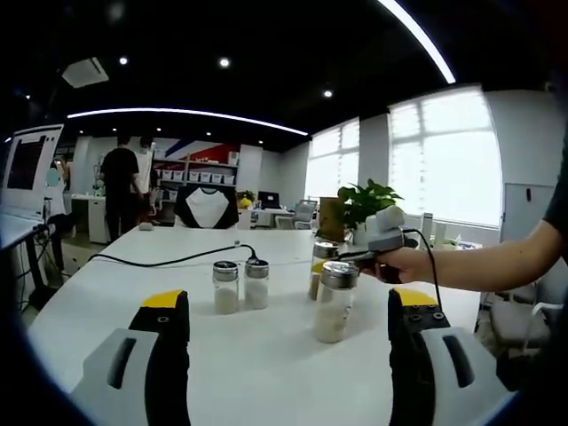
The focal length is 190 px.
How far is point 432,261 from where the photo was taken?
217 millimetres

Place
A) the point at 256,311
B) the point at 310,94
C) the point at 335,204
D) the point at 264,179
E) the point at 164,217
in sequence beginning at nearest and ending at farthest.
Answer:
1. the point at 256,311
2. the point at 335,204
3. the point at 310,94
4. the point at 164,217
5. the point at 264,179

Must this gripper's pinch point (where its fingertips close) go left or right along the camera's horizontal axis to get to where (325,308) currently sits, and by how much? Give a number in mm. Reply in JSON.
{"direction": "right", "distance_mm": 49}

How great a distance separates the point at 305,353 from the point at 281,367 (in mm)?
44

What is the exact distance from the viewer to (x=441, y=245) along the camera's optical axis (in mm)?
784

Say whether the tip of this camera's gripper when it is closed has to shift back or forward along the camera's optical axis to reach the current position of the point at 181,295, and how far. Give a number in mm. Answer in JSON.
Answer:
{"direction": "back", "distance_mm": 30}

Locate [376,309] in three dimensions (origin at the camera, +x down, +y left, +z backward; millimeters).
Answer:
(203, -179, -318)

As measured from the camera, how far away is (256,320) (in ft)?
0.887

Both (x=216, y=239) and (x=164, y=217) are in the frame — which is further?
(x=164, y=217)

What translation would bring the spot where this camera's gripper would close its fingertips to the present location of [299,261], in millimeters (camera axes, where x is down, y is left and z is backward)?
(121, -33, -498)

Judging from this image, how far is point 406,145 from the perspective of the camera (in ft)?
6.955

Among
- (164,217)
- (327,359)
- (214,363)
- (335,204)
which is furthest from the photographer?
(164,217)

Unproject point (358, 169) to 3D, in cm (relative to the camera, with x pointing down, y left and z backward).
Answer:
(-70.5, -112.7, -292.0)

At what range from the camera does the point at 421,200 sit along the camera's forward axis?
194.4 centimetres

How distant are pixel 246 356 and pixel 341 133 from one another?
380.5 centimetres

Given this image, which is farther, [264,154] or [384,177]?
[264,154]

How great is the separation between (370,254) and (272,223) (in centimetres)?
433.3

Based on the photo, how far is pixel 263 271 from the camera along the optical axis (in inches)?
12.19

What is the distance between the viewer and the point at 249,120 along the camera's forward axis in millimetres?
3303

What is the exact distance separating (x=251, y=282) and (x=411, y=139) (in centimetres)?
270.7

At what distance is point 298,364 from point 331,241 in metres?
0.848

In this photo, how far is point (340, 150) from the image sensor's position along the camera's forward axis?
11.190 feet

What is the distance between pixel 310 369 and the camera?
0.550 feet

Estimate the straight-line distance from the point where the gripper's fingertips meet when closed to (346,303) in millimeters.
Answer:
144

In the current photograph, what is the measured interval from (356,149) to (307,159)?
1548 millimetres

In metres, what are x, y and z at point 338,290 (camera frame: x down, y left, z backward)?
(0.102, -0.062, -0.219)
